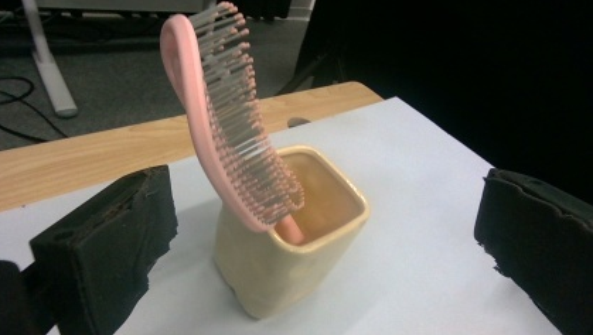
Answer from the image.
**Which one is deeper in the image, the spot at (432, 322) or the spot at (337, 205)? Reply in plain English.**
I think the spot at (432, 322).

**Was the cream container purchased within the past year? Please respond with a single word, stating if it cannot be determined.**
Indeterminable

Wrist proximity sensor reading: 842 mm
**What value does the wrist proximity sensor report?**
842 mm

**How far into the scene is the spot at (67, 78), counting from the camera? Reply in plain English.**
Depth: 130.6 cm.

**Find which of the spot at (535, 231) and the cream square cup located at (286, 248) lies farther from the camera. Reply in plain English.**
The cream square cup located at (286, 248) is the farther one.

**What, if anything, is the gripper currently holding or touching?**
The gripper is not holding or touching anything.

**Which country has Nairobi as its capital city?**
Kenya

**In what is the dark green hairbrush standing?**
A cream container, but the hairbrush is pink.

**Estimate the camera's range to the pink hairbrush located at (218, 118). Reply in plain English.**
It's about 11.5 cm away.

